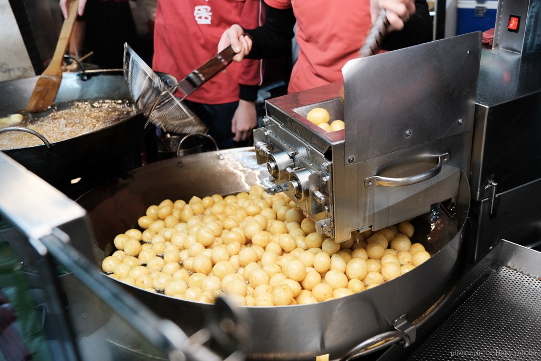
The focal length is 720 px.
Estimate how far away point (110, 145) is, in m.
1.69
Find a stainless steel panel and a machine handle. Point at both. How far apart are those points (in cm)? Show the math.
Stainless steel panel: at (409, 96), depth ≈ 128.2 cm
Machine handle: at (408, 179), depth ≈ 129.6 cm
Offset across the image ≈ 14.8 cm
Depth offset = 129.6 − 128.2 = 1.4 cm
Total distance = √(offset across the image² + depth offset²) = √(14.8² + 1.4²) = 14.9 cm
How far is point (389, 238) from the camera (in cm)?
152.3
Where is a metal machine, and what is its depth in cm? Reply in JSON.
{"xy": [377, 138], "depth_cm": 128.1}
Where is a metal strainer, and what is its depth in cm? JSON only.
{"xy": [156, 97], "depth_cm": 169.8}
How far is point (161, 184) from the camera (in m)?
1.80
